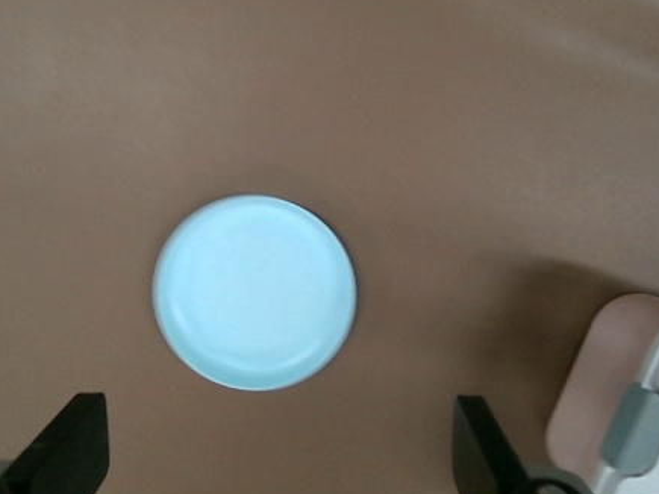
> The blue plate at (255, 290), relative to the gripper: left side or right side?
Left, that's it.
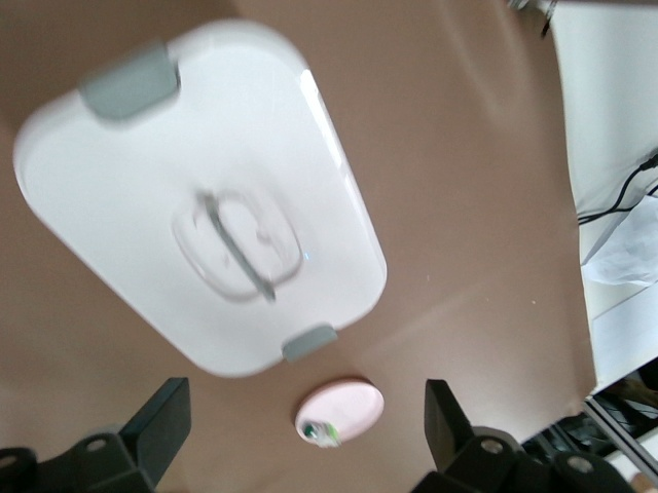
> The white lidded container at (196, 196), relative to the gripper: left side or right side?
Left, that's it.
